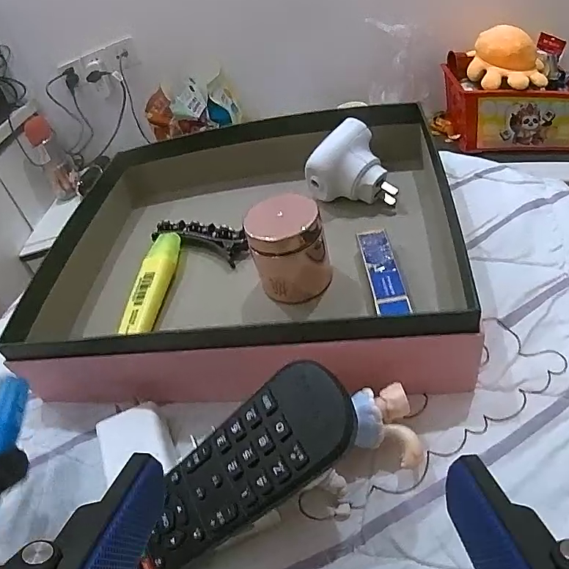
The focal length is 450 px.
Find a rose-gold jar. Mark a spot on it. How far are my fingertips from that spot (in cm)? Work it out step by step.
Where the fingertips would meet: at (306, 469), depth ≈ 12.9 cm
Rose-gold jar: at (287, 257), depth ≈ 25.4 cm
Ahead = object depth - fingertip depth = 25.4 - 12.9 = 12.5 cm
Right of the fingertips ≈ -0.9 cm
Down from the fingertips ≈ -8.6 cm
Straight-line distance = √(ahead² + right² + down²) = √(12.5² + (-0.9)² + (-8.6)²) = 15.2 cm
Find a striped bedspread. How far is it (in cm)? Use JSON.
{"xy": [568, 400], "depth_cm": 20.5}
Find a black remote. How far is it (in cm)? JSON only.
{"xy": [253, 466], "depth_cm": 17.2}
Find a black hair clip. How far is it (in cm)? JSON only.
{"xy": [198, 232], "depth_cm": 33.6}
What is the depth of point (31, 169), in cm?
104.9
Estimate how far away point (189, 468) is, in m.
0.187
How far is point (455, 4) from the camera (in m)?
0.817
